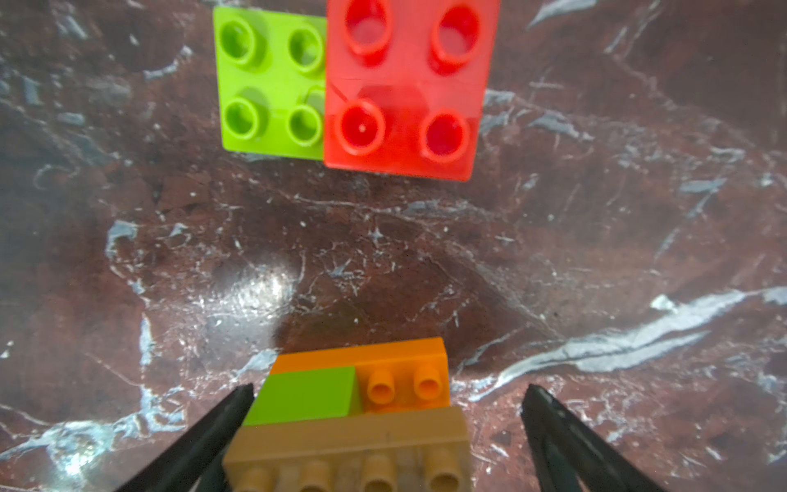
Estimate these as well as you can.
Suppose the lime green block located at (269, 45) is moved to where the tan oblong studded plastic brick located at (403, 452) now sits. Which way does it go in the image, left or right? right
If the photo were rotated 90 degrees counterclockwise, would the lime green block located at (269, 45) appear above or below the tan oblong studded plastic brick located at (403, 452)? below
